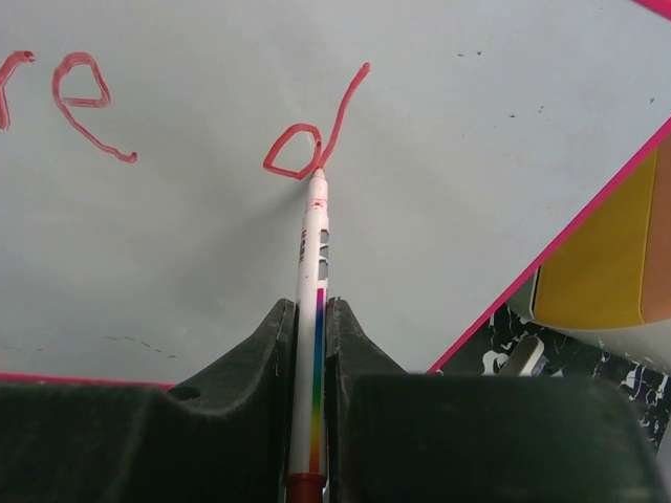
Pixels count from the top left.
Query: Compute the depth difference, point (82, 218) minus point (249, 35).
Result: Estimated 1.5 inches.
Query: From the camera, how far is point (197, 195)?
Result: The camera is 7.5 inches from point (197, 195).
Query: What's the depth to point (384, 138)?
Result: Roughly 7.3 inches from the viewpoint.
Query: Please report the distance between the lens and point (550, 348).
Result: It's about 17.8 inches away.
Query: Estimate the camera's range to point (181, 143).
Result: Its depth is about 6.8 inches.
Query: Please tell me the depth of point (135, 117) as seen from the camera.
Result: Approximately 6.4 inches.
